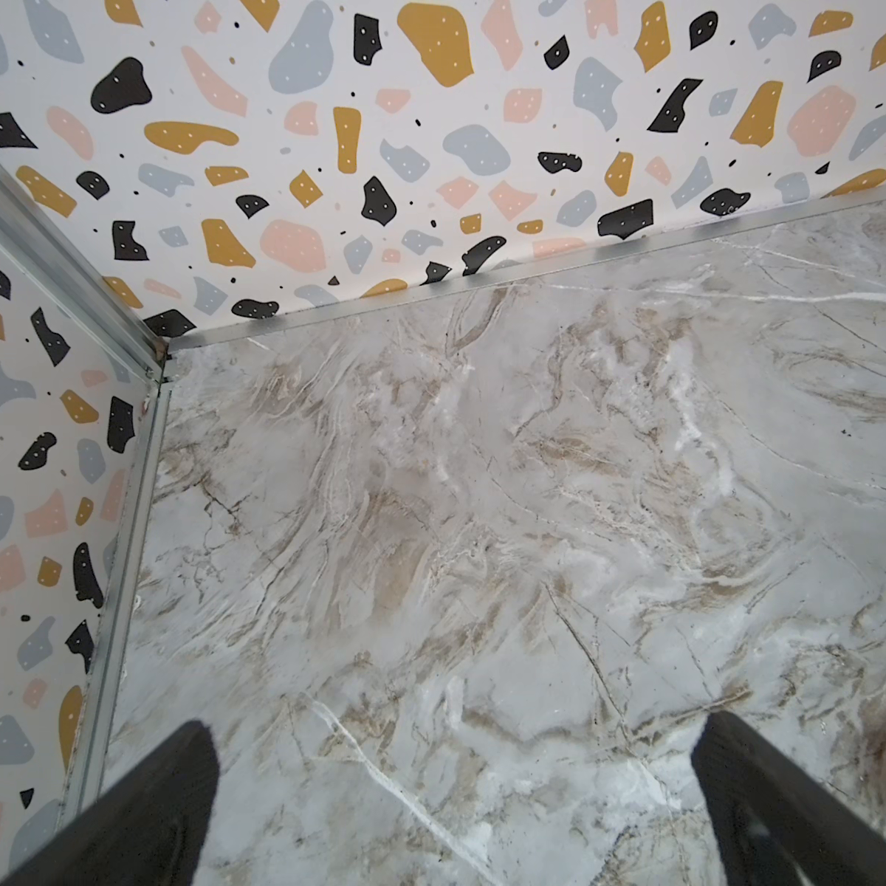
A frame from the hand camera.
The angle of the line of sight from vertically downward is 32°.
